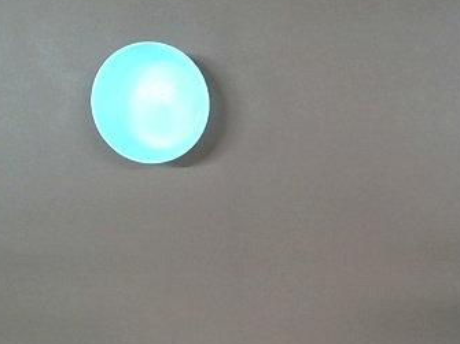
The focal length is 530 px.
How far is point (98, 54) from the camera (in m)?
0.567
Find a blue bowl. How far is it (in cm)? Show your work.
Location: (151, 102)
Edges: (150, 41), (150, 163)
Apparent span = 163 - 41 = 122 px
Physical span ≈ 12.2 cm
Distance = focal length * physical span / apparent span = 530 * 12.2 / 122 = 53.0 cm
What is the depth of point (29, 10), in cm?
56.3
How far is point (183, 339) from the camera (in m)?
0.619
